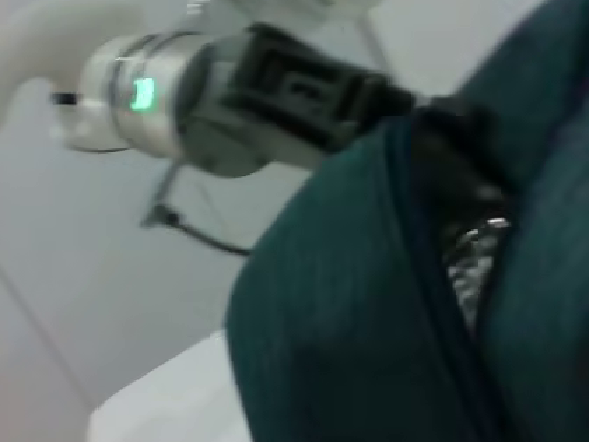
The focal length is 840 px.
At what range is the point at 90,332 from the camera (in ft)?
4.827

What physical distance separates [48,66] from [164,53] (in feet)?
0.345

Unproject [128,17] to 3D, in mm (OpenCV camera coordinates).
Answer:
(-90, -110, 459)

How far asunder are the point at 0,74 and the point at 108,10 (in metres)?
0.066

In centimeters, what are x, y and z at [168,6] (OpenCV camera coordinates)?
(-20.1, -34.2, 135.6)

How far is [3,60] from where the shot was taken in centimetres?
43.5

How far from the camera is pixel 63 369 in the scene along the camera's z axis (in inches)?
58.34

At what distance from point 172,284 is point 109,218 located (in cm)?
16.0

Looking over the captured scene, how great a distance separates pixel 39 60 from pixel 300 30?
0.138 m

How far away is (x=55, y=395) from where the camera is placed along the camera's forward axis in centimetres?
149.3

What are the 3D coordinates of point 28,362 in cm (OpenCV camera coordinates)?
(-45.9, 24.6, 146.5)

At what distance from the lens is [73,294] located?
1447 mm

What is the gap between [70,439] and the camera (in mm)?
1526

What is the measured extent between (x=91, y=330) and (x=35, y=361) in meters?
0.109

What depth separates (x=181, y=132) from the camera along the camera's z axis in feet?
1.155

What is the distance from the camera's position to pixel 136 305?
58.07 inches

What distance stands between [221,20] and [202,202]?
1055 mm

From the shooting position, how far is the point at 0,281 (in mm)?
1417
